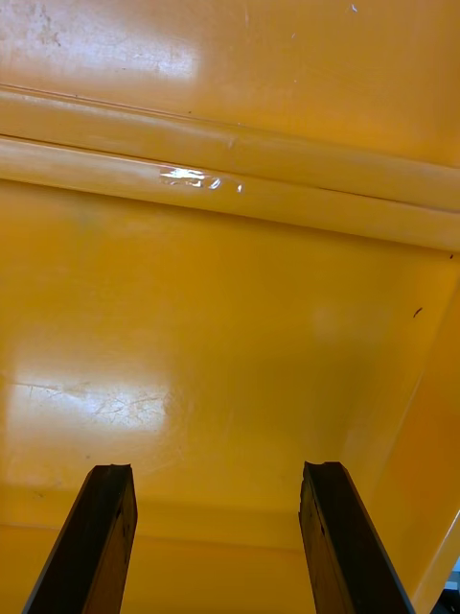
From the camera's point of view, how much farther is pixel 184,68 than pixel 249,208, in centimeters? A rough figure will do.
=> 4 centimetres
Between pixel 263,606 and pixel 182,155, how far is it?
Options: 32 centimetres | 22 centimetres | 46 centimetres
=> 32 centimetres
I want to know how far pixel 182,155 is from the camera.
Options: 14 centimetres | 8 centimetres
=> 14 centimetres
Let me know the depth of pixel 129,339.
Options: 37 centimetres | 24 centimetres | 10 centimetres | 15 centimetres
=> 24 centimetres
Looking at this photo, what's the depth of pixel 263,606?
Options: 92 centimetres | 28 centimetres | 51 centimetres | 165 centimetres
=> 28 centimetres
